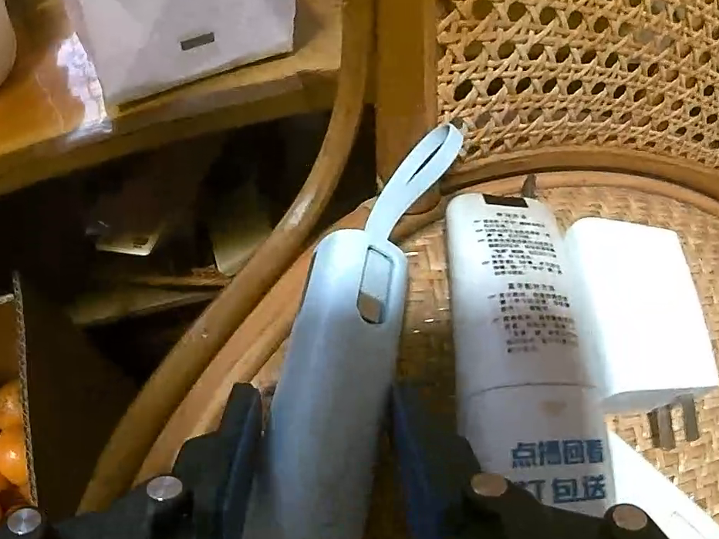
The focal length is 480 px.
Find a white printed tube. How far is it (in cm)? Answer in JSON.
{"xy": [525, 311], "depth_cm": 12.6}
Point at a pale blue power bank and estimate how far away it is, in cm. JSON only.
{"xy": [325, 389], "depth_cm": 11.1}
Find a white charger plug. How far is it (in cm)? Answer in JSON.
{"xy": [637, 311], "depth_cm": 13.0}
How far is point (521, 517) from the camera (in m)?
0.068
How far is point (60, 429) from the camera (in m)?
0.289
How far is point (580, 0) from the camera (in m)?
0.125
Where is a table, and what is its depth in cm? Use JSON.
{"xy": [39, 119], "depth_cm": 19.6}
